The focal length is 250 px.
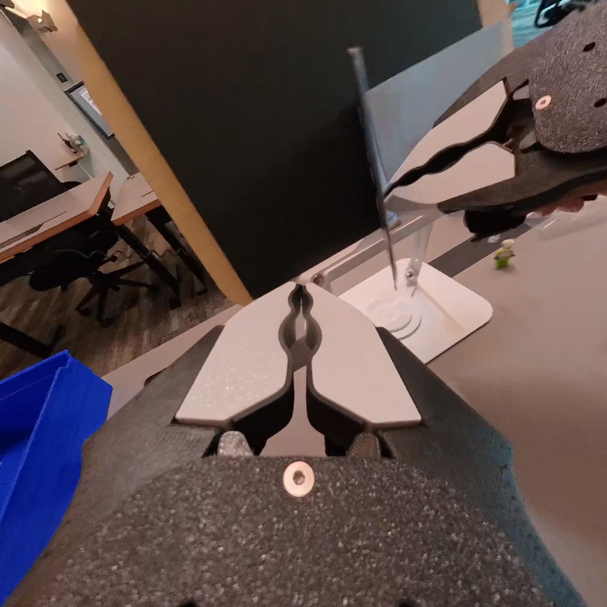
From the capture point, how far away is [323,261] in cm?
22.8

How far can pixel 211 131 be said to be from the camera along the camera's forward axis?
0.608 feet

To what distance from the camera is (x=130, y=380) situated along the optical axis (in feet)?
1.477

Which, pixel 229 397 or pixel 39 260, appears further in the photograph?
pixel 39 260

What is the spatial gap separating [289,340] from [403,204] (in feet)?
0.487

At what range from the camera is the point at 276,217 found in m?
0.212

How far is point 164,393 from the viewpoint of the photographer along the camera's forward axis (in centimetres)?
6.9

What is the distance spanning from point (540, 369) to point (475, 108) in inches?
10.74

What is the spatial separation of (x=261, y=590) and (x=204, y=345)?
62 millimetres

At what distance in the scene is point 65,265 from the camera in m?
1.627

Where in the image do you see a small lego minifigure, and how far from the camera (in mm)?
(504, 254), 362 mm

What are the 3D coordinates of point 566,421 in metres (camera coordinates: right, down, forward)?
(0.251, 0.113, 0.244)

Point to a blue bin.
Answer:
(42,443)

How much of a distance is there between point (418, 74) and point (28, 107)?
450.7 cm

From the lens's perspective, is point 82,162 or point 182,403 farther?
point 82,162

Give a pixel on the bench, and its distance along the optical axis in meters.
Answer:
(542, 377), 0.272 meters

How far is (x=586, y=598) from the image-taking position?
179 mm

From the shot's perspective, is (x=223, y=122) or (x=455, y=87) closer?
(x=223, y=122)

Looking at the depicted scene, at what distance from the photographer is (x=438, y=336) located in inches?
13.09

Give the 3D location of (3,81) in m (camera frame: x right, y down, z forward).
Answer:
(-3.112, -2.302, 2.640)
